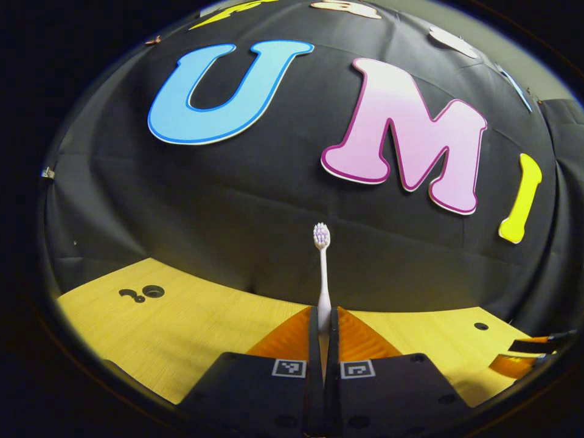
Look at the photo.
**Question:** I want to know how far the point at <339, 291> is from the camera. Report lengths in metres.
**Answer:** Approximately 0.379 metres

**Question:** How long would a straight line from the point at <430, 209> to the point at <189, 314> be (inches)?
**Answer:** Approximately 20.3 inches

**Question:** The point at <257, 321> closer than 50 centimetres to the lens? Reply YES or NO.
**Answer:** YES

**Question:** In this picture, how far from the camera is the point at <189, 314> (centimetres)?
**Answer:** Approximately 29.3 centimetres

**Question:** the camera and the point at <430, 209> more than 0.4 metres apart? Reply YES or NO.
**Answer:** NO

